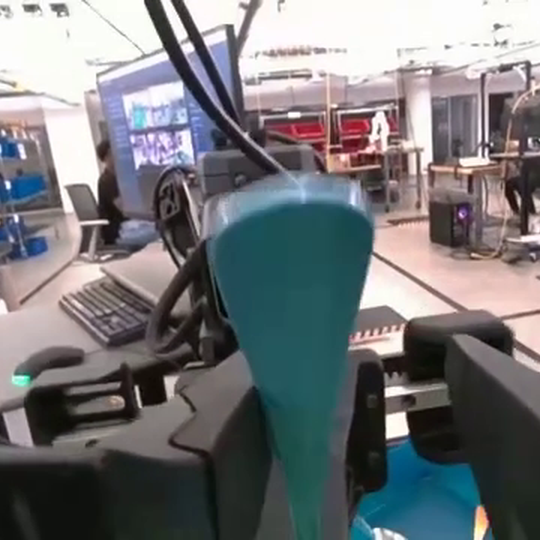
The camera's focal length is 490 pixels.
With the gripper as reference, the teal spoon handle seen at (x=285, y=285) sits to the left.
Seen from the camera, the teal spoon handle seen at (x=285, y=285) lies at a depth of 3.1 in.
